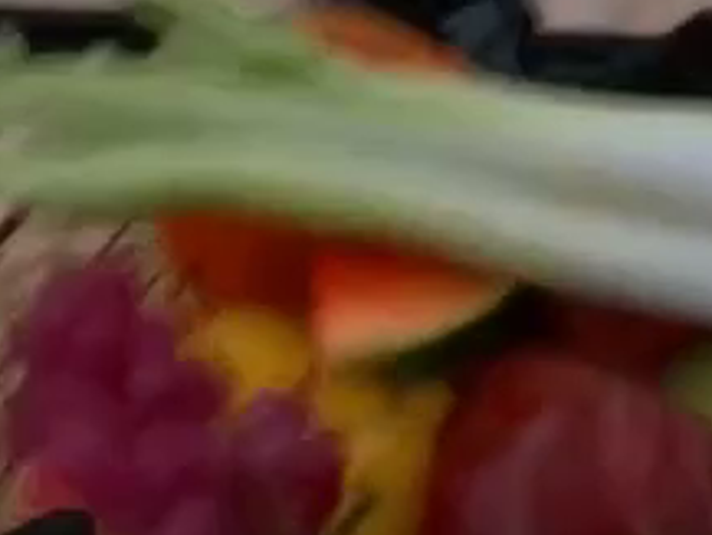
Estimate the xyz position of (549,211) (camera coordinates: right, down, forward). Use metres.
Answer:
(0.048, -0.013, 0.267)

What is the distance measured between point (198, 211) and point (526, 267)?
0.093 m

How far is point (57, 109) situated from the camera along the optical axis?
0.988ft

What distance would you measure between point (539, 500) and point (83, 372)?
11.7 centimetres

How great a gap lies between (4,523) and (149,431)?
0.546 feet

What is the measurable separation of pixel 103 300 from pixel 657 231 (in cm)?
13.8

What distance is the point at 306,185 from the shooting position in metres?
0.281

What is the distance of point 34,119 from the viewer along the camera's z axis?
30.3 centimetres

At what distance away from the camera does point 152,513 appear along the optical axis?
242mm

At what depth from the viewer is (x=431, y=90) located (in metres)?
0.291

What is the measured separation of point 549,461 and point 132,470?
0.319 ft

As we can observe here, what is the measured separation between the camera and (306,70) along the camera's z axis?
0.993 ft

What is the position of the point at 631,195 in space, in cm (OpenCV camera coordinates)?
(6.6, -1.7, 26.0)

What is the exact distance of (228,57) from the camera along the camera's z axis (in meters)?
0.312

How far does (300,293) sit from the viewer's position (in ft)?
0.982

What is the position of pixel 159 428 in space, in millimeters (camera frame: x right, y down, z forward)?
(-47, 39, 251)

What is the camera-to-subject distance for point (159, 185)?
28.9 centimetres
